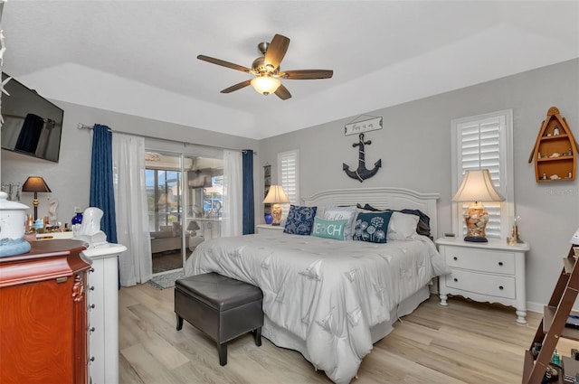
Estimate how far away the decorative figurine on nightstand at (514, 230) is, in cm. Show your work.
Edge pixels: (515, 216), (518, 244)
Actual size ≈ 28.5 cm
Size in the image = √((518 − 515)² + (244 − 216)²) = 28 px
Focal length ≈ 280 px
Distance from the camera = focal length × actual size / size in the image = 280 × 28.5 / 28 = 285.0 cm
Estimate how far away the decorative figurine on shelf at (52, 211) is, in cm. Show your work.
Edge pixels: (54, 199), (52, 224)
Actual size ≈ 29.4 cm
Size in the image = √((54 − 52)² + (224 − 199)²) = 25 px
Distance from the camera = focal length × actual size / size in the image = 280 × 29.4 / 25 = 329.3 cm
